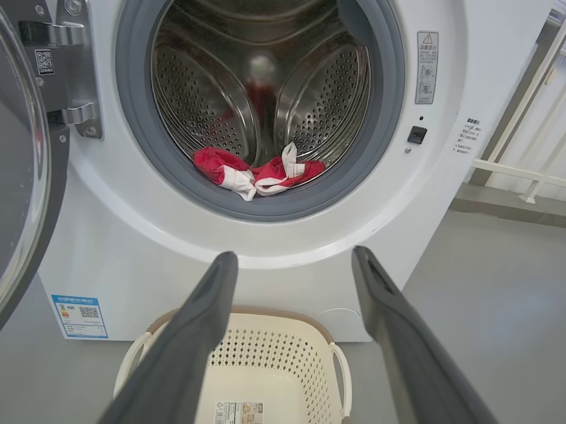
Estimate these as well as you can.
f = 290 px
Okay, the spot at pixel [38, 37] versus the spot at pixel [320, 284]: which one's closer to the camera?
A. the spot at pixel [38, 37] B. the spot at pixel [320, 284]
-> A
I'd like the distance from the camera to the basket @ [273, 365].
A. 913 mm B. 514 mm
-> B
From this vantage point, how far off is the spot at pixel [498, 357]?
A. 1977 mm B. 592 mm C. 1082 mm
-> B
